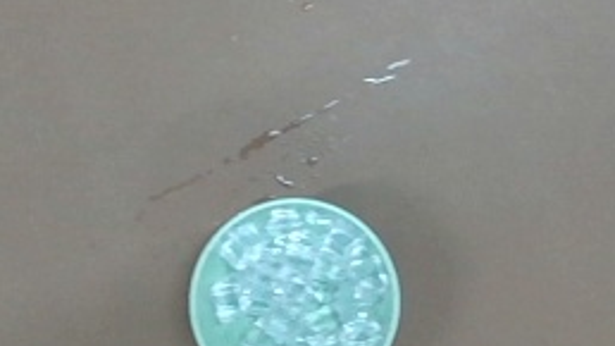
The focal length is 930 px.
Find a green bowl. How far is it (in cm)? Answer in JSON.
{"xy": [222, 340], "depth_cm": 60.3}
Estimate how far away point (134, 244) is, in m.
0.639
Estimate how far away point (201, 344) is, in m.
0.592
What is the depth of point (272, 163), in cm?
64.0
